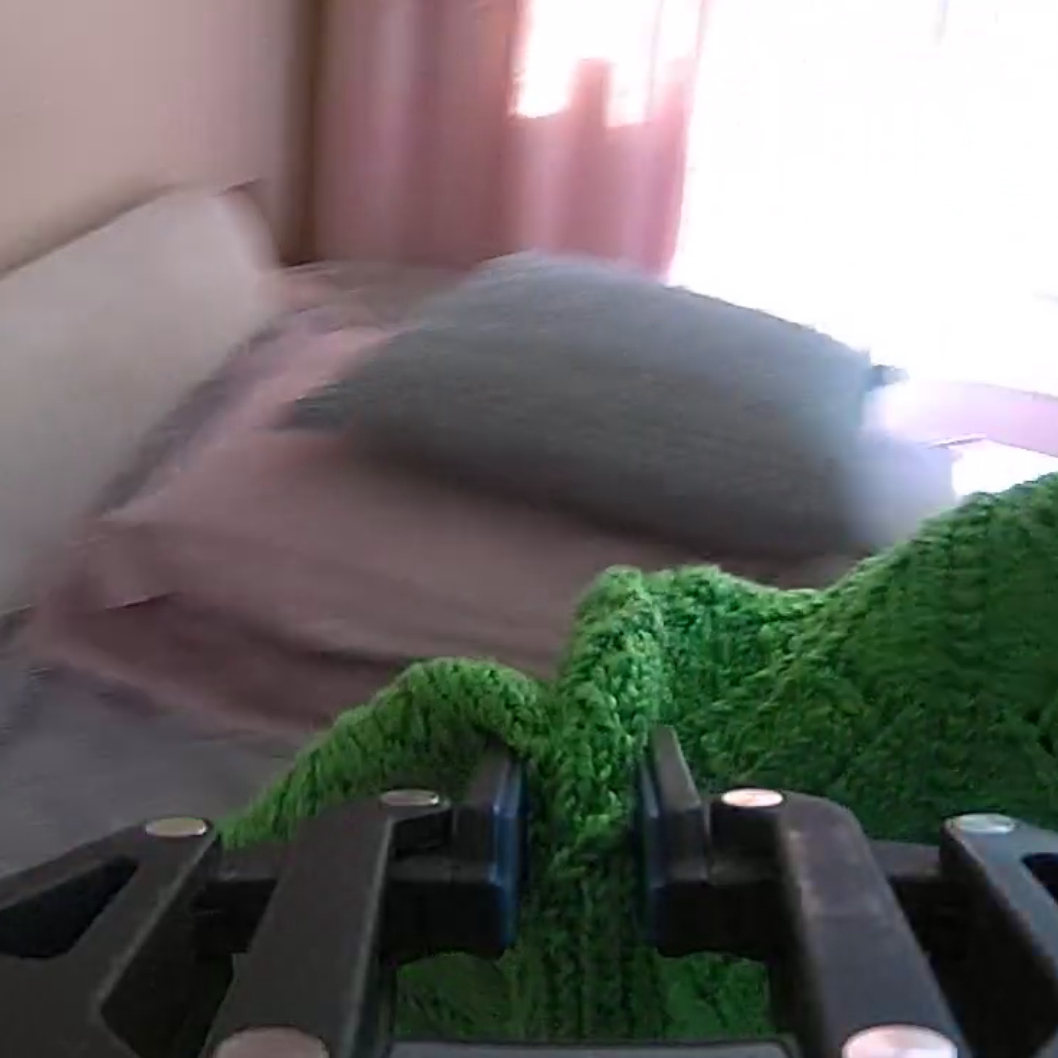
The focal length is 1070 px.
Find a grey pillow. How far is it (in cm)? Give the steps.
Pixel: (613, 396)
Edges: (396, 334), (862, 467)
Size in the image = √((862 − 396)² + (467 − 334)²) = 485 px
Real size ≈ 32.7 cm
Distance from the camera = focal length × real size / size in the image = 1070 × 32.7 / 485 = 72.1 cm
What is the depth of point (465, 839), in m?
0.100
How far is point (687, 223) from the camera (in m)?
1.745
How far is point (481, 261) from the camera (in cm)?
180.9
